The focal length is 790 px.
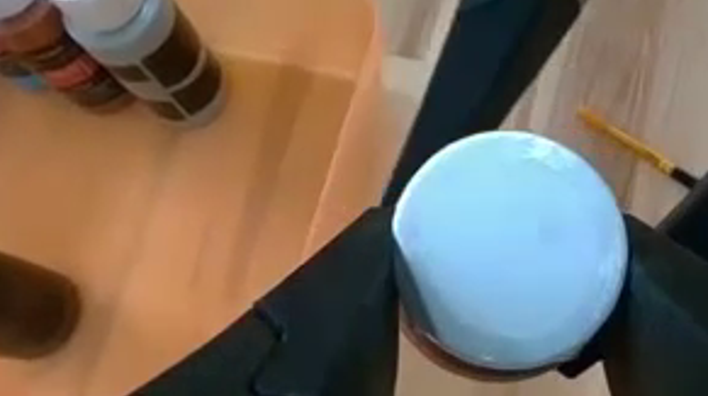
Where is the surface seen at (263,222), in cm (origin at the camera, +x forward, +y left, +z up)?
(31.0, 3.4, -0.9)

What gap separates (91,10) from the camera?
0.798 feet

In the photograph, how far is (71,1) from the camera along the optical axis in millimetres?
236

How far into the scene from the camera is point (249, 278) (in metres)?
0.305

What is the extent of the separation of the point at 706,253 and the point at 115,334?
245 millimetres

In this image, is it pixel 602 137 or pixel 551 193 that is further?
pixel 602 137

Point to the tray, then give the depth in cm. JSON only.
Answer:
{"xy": [263, 120], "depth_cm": 32.2}

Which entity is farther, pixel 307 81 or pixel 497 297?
pixel 307 81

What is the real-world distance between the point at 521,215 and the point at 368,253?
0.70 inches

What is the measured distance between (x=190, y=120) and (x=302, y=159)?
47 mm

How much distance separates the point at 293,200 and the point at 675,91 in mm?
155

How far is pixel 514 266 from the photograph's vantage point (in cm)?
8.6

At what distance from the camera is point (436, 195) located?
0.294ft

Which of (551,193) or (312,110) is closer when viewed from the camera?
(551,193)

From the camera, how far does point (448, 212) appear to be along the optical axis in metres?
0.089

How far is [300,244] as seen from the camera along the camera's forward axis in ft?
1.001

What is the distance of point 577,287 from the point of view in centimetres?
8.6

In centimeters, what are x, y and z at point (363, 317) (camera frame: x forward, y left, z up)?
(7.8, -0.1, -1.1)
